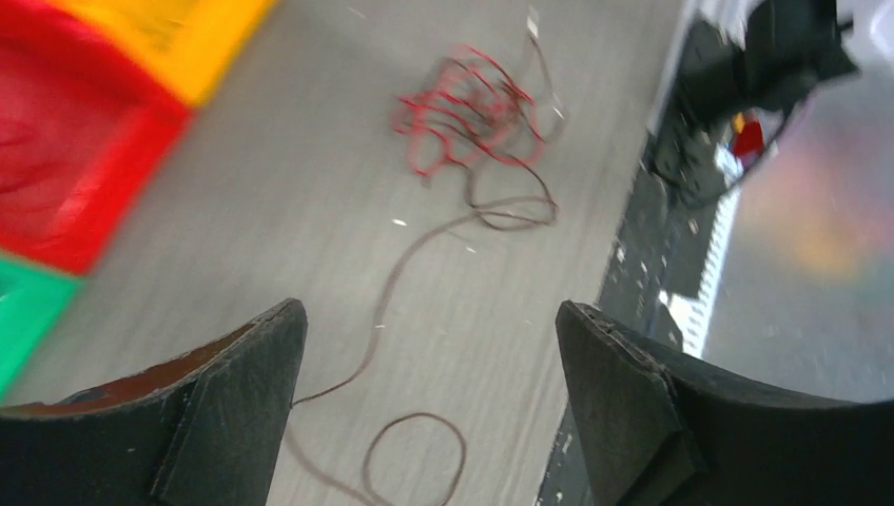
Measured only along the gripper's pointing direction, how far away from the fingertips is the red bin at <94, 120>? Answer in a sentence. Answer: Measured along the approach axis, the fingertips are short of the red bin at <94, 120> by 17.2 centimeters.
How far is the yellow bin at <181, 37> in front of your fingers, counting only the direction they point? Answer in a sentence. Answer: To be level with the yellow bin at <181, 37>, the gripper must still advance 19.2 centimeters.
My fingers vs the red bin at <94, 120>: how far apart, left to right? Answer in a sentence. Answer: With respect to the gripper tips, the lateral displacement of the red bin at <94, 120> is 22.4 centimeters left.
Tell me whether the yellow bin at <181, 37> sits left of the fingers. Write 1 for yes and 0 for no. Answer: 1
